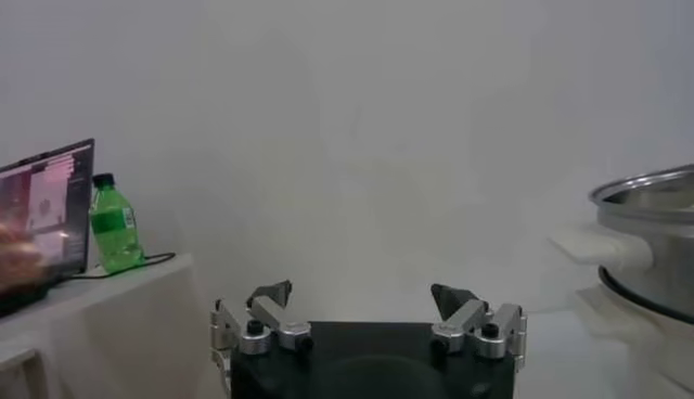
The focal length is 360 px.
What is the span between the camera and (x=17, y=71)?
0.899m

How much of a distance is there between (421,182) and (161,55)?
2.019 ft

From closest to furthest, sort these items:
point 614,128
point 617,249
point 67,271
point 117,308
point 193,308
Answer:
point 617,249 < point 614,128 < point 67,271 < point 193,308 < point 117,308

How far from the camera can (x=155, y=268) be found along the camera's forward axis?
1.887ft

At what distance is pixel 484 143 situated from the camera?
58.3 centimetres

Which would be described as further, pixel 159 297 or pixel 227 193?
pixel 159 297

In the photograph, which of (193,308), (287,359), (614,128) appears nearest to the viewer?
(287,359)

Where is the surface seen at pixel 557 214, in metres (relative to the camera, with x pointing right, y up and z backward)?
(0.332, -0.020, -0.563)

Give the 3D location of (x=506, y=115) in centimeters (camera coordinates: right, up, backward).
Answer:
(25.3, 13.7, -56.7)

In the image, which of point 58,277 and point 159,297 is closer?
point 58,277

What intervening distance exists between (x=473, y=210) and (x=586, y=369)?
0.269m

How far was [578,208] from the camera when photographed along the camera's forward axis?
553 millimetres

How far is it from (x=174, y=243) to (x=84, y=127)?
0.369 meters

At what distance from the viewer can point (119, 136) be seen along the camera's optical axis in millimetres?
827

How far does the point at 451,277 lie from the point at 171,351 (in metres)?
0.712

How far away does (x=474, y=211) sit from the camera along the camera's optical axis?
0.602 metres

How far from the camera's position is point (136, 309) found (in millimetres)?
898

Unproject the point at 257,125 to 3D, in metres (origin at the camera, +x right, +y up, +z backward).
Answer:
(-0.182, 0.151, -0.710)

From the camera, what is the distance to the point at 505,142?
1.879 feet

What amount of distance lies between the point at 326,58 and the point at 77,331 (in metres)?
1.015

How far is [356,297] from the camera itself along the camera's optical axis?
0.693 meters

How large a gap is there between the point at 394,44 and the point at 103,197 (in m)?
0.550

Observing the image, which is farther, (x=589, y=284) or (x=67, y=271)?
(x=67, y=271)
